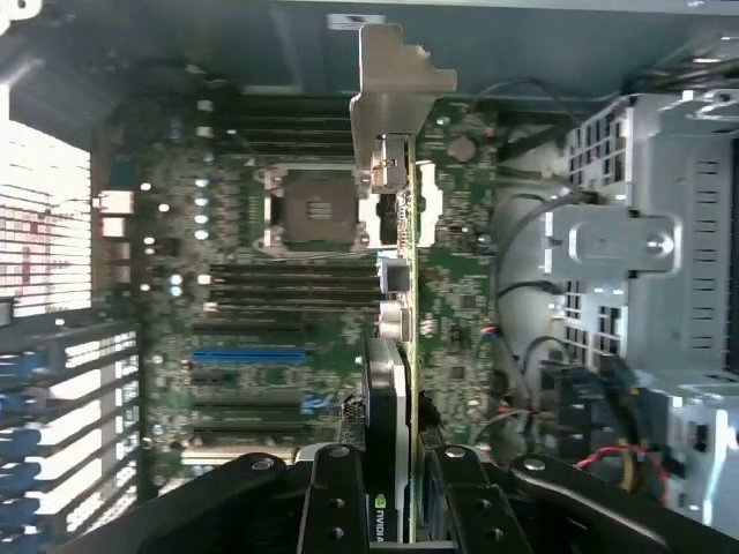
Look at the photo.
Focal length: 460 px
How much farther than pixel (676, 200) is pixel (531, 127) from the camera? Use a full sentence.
Along the optical axis, pixel (531, 127) is offset behind pixel (676, 200) by 9.1 cm.
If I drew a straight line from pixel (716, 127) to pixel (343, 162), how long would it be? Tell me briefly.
Between pixel (716, 127) and pixel (343, 162), the distance is 24.9 cm.
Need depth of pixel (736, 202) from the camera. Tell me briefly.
The scene depth at pixel (736, 202) is 29.2 cm.
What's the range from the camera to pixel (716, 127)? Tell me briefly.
Pixel (716, 127) appears at a camera distance of 27.4 cm.
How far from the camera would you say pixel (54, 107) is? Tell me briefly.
The depth of pixel (54, 107) is 26.9 cm.
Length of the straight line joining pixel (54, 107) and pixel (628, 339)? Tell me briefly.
Pixel (54, 107) and pixel (628, 339) are 38.6 cm apart.
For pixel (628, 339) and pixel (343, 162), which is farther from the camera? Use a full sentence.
Of the two, pixel (628, 339) and pixel (343, 162), the farther is pixel (343, 162).
